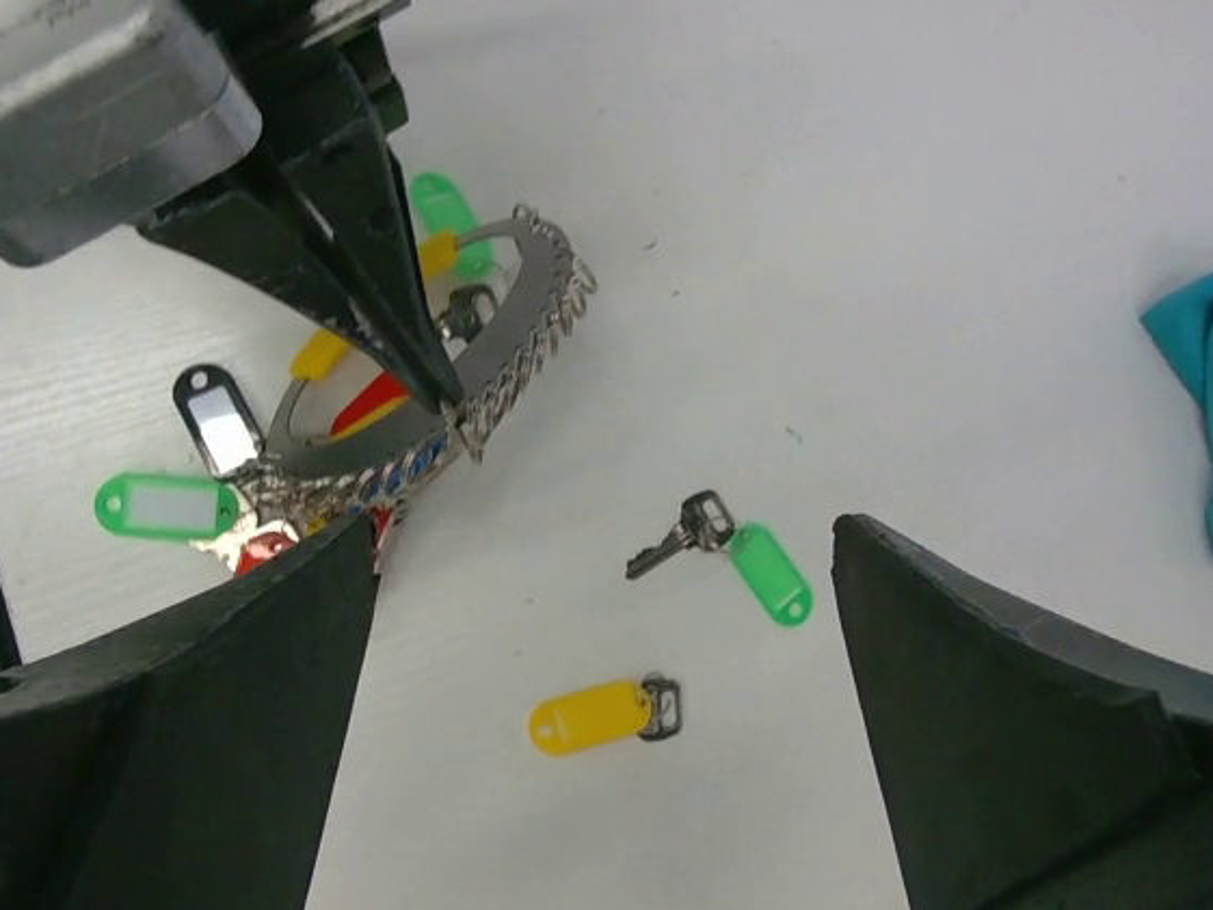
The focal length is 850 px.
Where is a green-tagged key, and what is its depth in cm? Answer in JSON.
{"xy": [143, 506], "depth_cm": 30.1}
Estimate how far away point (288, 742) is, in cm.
10.7
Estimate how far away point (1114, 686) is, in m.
0.075
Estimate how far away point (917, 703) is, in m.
0.110
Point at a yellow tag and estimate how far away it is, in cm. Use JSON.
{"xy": [576, 723], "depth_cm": 31.9}
